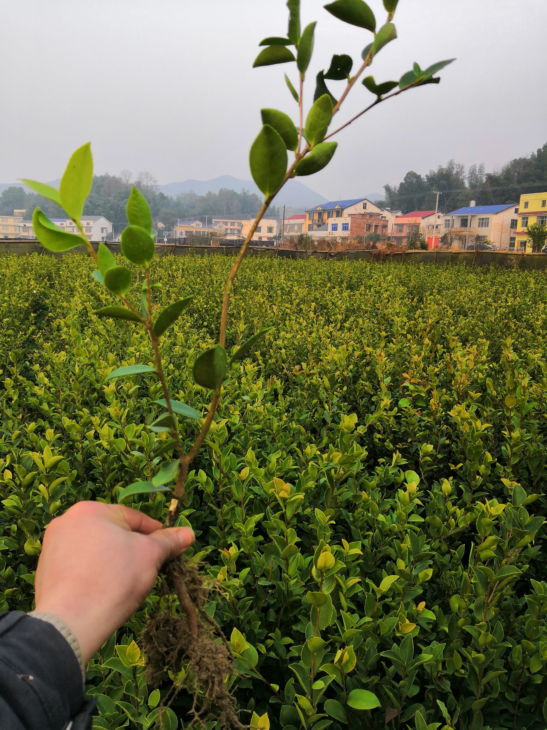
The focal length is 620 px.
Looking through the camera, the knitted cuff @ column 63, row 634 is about 51.5 centimetres away.
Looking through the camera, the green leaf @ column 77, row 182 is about 52.0 centimetres away.
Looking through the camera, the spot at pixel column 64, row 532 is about 56.0 centimetres away.
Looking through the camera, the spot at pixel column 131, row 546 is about 56.1 centimetres away.
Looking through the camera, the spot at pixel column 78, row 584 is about 53.3 centimetres away.
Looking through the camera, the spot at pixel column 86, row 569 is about 53.6 centimetres away.
